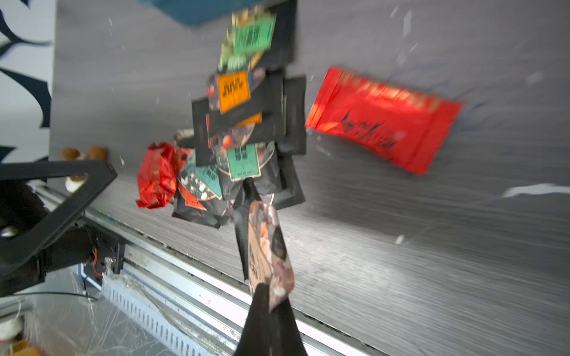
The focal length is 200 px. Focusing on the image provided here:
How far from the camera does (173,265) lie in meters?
0.31

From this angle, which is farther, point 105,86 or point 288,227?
point 105,86

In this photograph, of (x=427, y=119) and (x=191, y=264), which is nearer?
(x=427, y=119)

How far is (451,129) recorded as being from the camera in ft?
0.51

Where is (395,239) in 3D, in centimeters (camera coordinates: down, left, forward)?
(4.9, -10.3, 17.3)

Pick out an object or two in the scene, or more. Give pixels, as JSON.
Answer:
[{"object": "tan-labelled tea bag", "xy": [268, 246]}]

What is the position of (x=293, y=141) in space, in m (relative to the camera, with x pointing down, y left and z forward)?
(-0.036, -0.016, 0.206)

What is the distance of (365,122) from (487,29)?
9.9 cm

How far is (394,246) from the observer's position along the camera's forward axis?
17.4cm

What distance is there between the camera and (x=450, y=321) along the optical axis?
0.516 feet

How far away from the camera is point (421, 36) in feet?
0.53

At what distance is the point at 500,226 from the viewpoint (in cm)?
14.3

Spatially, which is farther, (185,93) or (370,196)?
(185,93)

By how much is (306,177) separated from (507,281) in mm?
165

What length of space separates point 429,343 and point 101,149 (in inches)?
21.34

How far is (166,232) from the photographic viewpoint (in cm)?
31.2

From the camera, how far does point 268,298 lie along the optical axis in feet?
0.27

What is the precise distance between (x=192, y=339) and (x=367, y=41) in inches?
15.64
